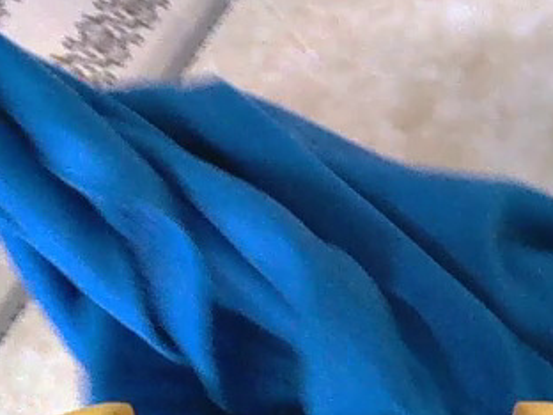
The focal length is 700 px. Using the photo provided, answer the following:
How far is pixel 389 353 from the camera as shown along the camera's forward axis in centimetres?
14.0

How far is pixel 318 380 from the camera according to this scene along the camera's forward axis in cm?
13.9

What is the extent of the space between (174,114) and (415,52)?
42.8cm

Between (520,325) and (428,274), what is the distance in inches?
1.36

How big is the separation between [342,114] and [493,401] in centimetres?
42.7

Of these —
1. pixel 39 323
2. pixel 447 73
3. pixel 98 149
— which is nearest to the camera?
pixel 98 149

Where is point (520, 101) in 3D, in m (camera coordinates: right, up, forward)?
(0.162, 0.070, 0.453)

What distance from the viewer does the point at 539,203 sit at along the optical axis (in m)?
0.18

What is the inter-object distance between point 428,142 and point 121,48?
0.46m

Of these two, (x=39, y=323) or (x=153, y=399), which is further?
(x=39, y=323)

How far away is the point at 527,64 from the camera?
468 mm

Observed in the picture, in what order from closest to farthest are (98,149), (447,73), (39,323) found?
(98,149) → (447,73) → (39,323)

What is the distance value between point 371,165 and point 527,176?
274 mm

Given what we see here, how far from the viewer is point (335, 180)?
0.516 ft

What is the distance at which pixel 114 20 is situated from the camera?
0.81m

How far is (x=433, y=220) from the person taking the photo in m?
0.17

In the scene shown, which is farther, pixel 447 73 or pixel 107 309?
pixel 447 73

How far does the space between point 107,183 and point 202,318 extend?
0.03 m

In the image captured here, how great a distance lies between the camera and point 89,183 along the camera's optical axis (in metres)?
0.14

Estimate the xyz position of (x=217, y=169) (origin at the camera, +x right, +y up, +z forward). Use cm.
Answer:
(-1.3, 0.9, 15.7)

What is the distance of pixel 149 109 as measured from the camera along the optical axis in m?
0.16

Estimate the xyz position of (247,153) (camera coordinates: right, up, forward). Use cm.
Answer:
(-0.6, 1.2, 15.7)

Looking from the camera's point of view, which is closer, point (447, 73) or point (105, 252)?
point (105, 252)
